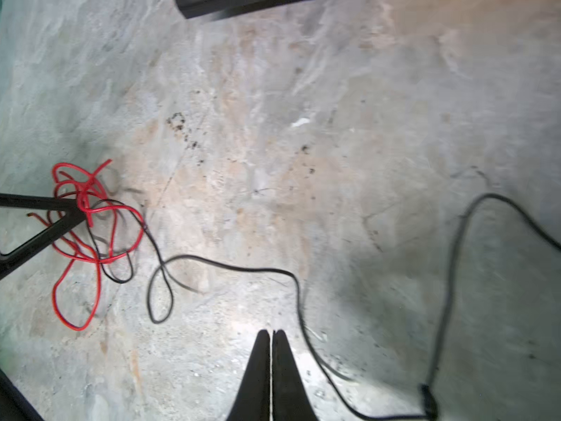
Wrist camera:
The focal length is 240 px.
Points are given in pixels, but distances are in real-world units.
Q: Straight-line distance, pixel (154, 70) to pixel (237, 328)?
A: roughly 22 cm
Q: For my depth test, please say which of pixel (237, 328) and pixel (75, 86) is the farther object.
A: pixel (75, 86)
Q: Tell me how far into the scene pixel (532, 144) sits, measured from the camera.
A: roughly 11 cm
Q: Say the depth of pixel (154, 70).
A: roughly 21 cm
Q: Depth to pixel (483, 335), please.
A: roughly 11 cm
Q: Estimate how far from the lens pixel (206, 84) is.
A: roughly 18 cm
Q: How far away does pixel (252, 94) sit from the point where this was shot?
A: roughly 16 cm
